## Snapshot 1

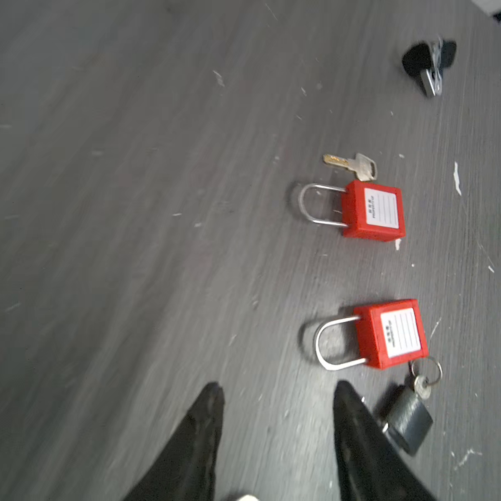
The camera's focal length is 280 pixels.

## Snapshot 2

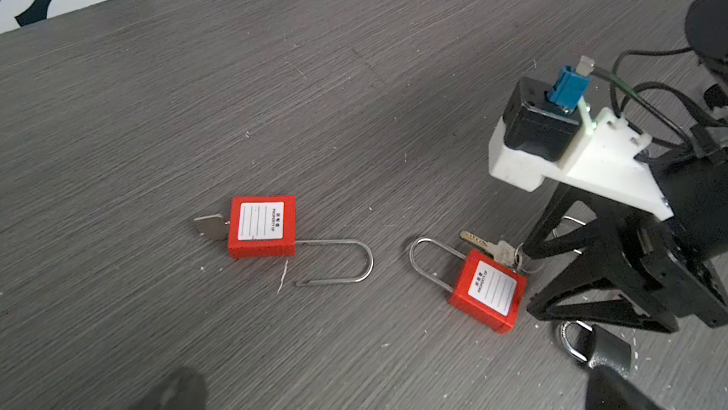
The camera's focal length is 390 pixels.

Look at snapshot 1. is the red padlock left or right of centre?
right
